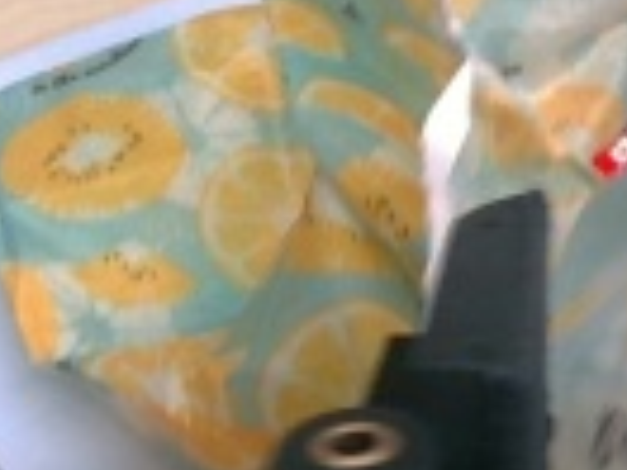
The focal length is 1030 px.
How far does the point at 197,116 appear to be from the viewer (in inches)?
12.80

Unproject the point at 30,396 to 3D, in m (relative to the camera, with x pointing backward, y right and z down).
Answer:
(-0.272, -0.065, 0.039)

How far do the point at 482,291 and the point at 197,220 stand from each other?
8.86 inches

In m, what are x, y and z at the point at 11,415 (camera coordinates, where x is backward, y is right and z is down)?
(-0.269, -0.069, 0.043)

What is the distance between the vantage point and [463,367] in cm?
7.5

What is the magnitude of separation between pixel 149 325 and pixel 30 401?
3.2 cm

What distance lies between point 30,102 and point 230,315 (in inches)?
3.52

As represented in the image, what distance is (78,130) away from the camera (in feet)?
1.03

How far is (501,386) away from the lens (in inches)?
2.93

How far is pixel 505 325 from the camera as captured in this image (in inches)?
3.17

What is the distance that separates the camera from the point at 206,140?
32.2 cm

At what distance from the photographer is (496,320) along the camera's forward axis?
0.08 m

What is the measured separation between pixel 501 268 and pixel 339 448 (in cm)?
2.7

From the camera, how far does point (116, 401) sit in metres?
0.27

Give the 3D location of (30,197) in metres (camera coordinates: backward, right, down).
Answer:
(-0.300, -0.072, -0.010)

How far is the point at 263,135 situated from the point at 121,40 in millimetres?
68

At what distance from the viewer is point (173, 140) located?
319 mm
